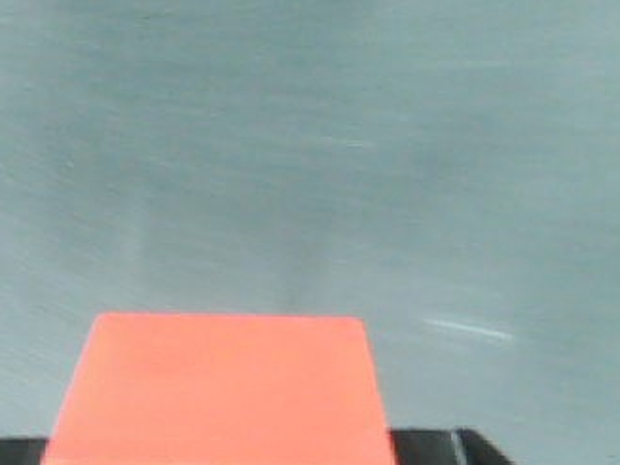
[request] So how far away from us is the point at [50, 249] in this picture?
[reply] about 17.7 cm
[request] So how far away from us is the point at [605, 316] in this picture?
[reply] about 18.4 cm
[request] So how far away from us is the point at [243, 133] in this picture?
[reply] about 17.5 cm
